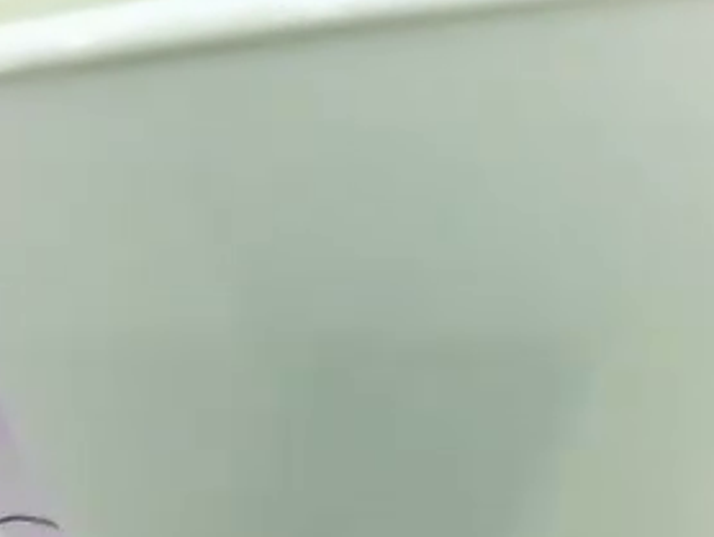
Prompt: Work out how far the spot at [34, 337] is from the camera's viewpoint. Answer in a sentence.
Response: I'd estimate 6.4 cm.

Prompt: Say the depth of the spot at [627, 62]. Answer in a sentence.
Response: I'd estimate 5.1 cm.

Prompt: depth of the spot at [324, 489]
Tell me briefly.
Response: Somewhere near 6.4 cm.

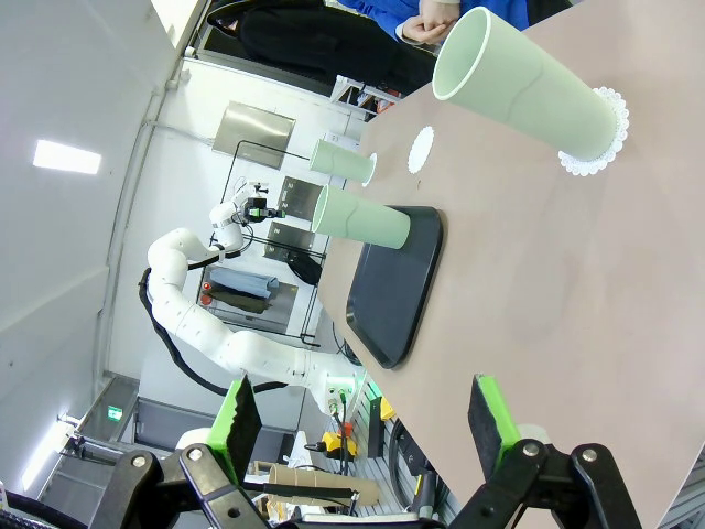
Prompt: Work out how far the spot at [125, 312] is from the camera's viewpoint. Answer in a sentence.
Response: I'd estimate 402.9 cm.

Prompt: Say the depth of the spot at [508, 370]. Answer in a sentence.
Response: I'd estimate 37.3 cm.

Prompt: depth of the spot at [433, 371]
Tell me briefly.
Response: Somewhere near 50.5 cm.

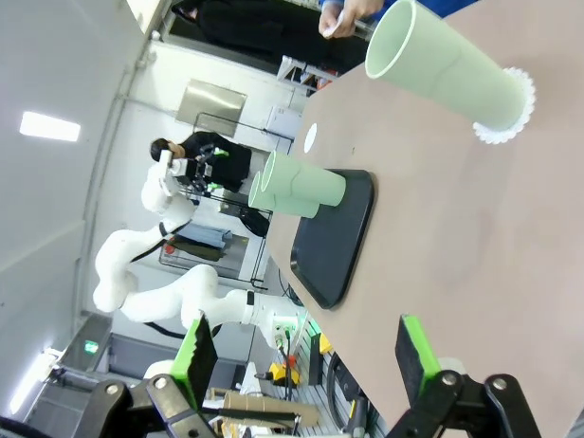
Prompt: Work out how far the spot at [227, 64] is from the camera's viewpoint. Answer in a sentence.
Response: I'd estimate 410.6 cm.

Prompt: Say the depth of the spot at [283, 338]. Answer in a sentence.
Response: I'd estimate 107.7 cm.

Prompt: depth of the spot at [338, 168]
Tell me briefly.
Response: Somewhere near 75.7 cm.

